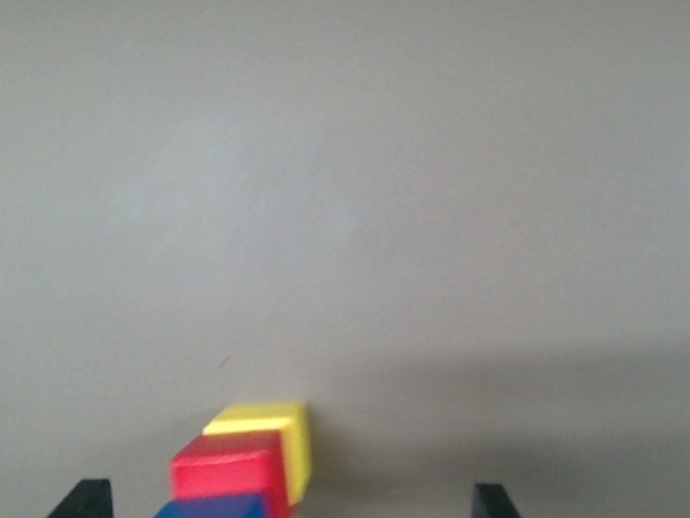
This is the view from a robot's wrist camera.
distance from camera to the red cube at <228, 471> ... 0.29 m
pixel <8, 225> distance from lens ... 0.40 m
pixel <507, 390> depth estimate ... 0.38 m
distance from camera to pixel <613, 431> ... 0.37 m
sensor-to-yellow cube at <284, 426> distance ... 0.33 m
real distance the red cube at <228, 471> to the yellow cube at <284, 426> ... 0.05 m
